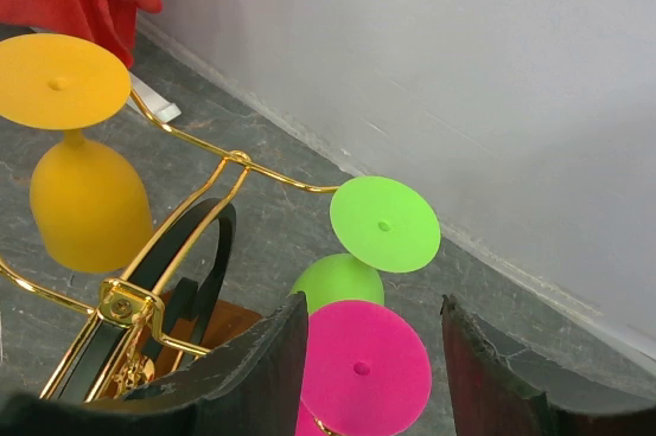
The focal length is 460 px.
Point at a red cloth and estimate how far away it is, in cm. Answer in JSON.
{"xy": [90, 4], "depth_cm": 44.4}
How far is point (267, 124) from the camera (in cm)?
63.7
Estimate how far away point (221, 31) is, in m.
0.584
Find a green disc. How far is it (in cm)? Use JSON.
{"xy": [386, 225], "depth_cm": 29.9}
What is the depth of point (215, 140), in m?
0.598
